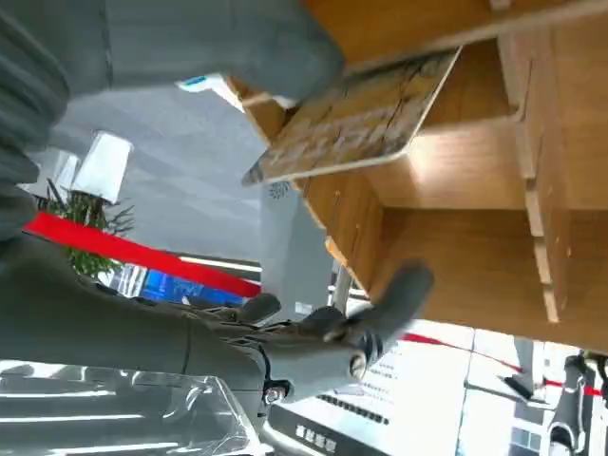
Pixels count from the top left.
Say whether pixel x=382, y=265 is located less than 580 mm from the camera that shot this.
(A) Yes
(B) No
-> A
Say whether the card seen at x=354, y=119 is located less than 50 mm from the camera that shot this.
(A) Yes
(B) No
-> B
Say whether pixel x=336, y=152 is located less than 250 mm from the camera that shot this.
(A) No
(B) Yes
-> B
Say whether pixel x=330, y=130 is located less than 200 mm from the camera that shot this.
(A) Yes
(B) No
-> A
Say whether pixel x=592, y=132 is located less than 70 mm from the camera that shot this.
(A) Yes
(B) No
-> B
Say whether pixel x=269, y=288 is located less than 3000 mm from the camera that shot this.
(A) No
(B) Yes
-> B
